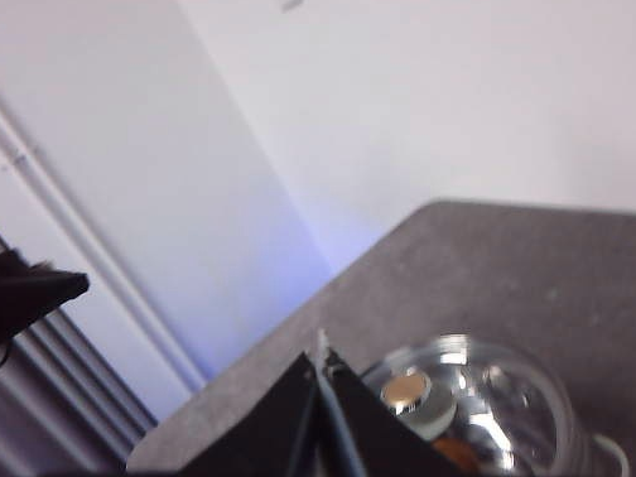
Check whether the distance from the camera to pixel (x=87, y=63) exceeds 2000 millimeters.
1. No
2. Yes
1
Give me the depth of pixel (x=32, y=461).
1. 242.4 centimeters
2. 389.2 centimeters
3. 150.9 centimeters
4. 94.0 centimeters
3
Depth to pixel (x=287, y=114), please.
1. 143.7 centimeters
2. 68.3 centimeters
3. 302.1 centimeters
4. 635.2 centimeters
1
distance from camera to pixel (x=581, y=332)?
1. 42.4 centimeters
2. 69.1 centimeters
2
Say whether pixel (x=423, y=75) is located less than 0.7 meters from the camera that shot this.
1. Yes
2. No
2
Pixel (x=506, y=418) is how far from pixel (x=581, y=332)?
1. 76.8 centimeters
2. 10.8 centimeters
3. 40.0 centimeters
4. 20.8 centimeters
4
